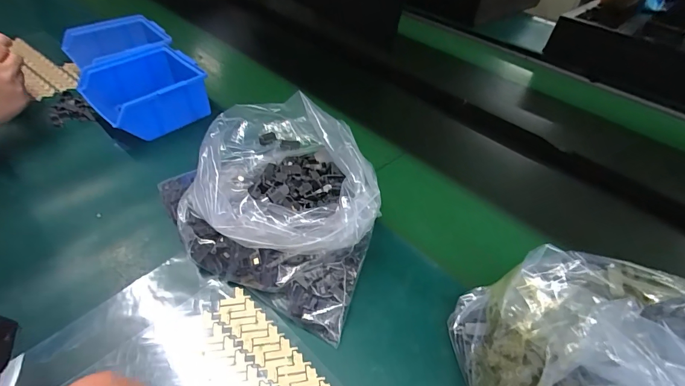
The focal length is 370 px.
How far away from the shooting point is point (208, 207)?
316mm

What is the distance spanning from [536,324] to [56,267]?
42.0 centimetres

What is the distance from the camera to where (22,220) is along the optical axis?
1.260ft

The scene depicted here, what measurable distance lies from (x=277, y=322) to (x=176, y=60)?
0.402 m

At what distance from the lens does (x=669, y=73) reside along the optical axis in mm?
711

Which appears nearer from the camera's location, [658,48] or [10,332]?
[10,332]

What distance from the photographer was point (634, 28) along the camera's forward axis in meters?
0.821

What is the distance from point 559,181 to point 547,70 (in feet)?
1.440

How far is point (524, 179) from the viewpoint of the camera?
549mm

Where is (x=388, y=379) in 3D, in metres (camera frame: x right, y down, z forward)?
(0.037, 0.151, 0.297)

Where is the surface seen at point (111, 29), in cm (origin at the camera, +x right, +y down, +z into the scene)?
(-35.7, -25.2, 56.7)

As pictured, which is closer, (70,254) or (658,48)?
(70,254)

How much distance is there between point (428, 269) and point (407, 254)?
0.086 feet

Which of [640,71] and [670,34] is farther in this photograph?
[670,34]

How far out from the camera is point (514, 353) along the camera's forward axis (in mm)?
253

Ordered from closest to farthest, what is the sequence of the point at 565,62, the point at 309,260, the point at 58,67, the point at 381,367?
1. the point at 381,367
2. the point at 309,260
3. the point at 58,67
4. the point at 565,62

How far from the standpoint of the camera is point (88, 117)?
0.508 m

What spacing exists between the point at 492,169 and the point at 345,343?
37.8 cm

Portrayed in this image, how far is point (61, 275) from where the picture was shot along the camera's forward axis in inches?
13.64

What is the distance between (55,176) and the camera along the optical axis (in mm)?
433

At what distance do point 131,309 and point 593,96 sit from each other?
2.958ft

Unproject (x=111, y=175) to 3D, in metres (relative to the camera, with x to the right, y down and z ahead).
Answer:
(-0.277, -0.021, 0.440)

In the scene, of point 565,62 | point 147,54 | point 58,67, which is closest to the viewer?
point 147,54
